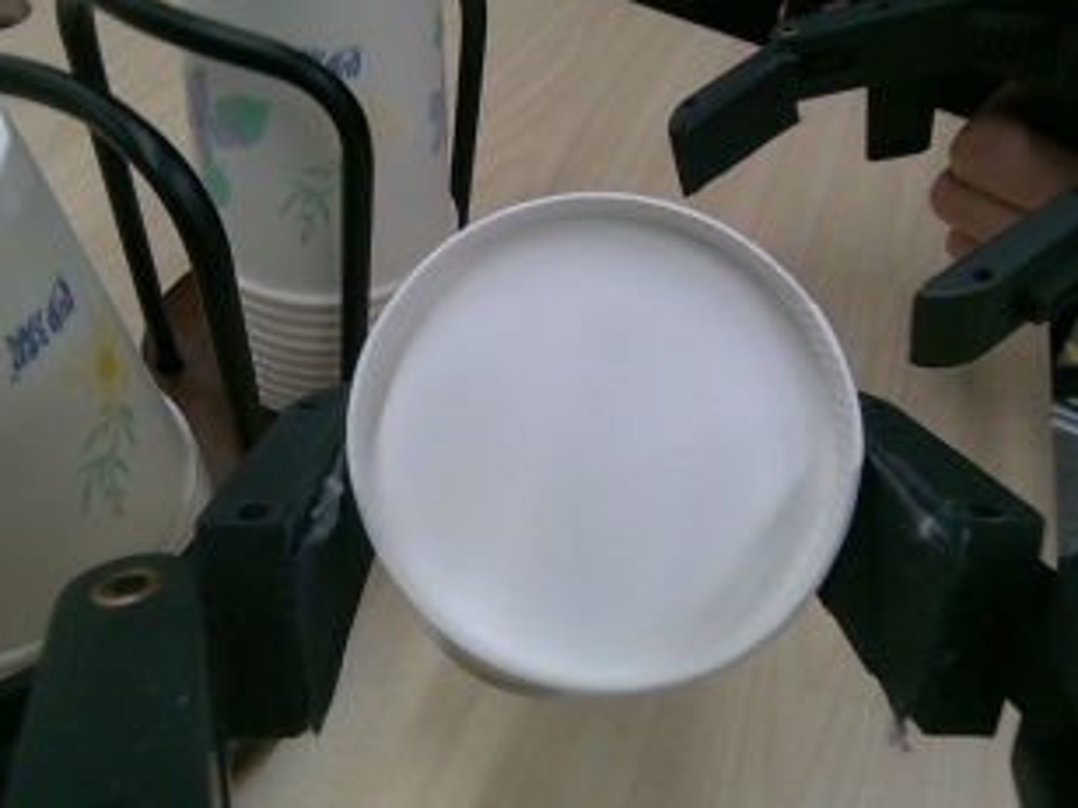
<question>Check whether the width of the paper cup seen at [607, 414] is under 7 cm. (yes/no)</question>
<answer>Yes.</answer>
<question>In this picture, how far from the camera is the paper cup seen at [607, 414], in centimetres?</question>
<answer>7.9</answer>
